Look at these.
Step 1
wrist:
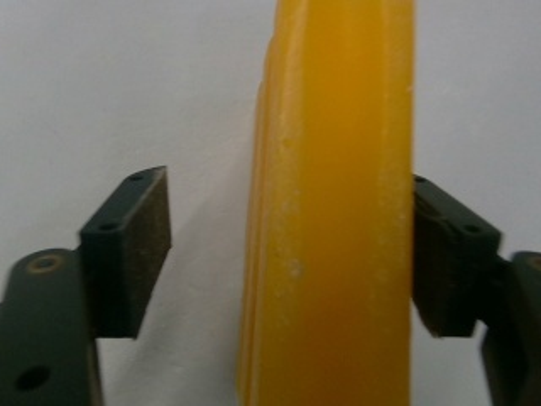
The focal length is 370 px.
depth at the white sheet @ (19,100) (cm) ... 13.5
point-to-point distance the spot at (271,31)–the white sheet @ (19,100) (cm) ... 10.3
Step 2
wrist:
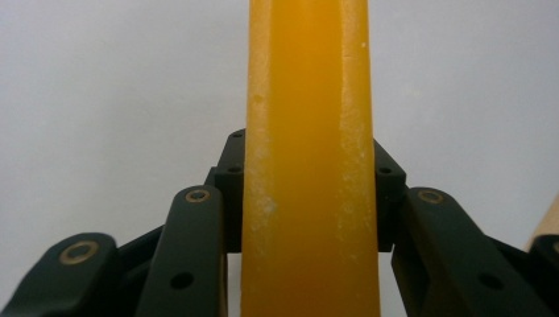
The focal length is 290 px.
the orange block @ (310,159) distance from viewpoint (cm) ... 7.3
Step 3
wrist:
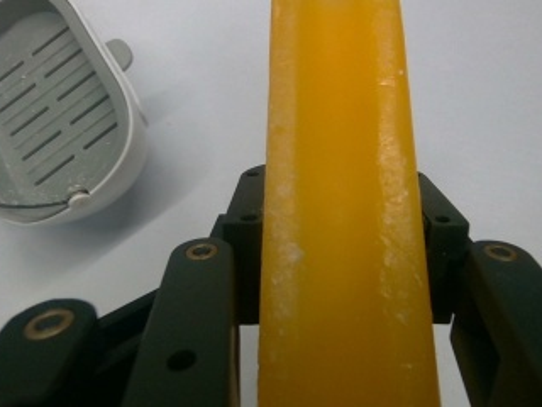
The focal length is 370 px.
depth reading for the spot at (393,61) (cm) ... 8.2
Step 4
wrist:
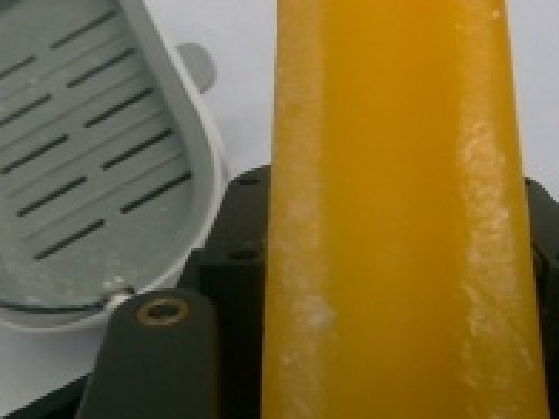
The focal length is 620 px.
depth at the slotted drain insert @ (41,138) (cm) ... 20.9
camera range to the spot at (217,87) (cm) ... 25.5
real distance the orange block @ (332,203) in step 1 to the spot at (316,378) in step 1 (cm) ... 3.0
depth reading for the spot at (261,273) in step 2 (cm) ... 6.9
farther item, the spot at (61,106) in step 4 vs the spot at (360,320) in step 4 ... spot at (61,106) in step 4
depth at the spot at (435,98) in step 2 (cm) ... 18.2
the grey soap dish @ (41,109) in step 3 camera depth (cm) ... 20.1
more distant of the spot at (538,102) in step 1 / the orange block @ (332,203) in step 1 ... spot at (538,102) in step 1
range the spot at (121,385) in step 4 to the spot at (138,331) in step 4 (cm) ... 1.0
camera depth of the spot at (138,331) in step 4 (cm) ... 7.5
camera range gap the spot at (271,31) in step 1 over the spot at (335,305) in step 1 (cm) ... 8.6
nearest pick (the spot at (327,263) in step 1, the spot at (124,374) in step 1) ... spot at (327,263) in step 1
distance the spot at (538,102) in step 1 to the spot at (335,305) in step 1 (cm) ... 15.3
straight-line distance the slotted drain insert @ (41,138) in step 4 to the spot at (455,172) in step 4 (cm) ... 16.7
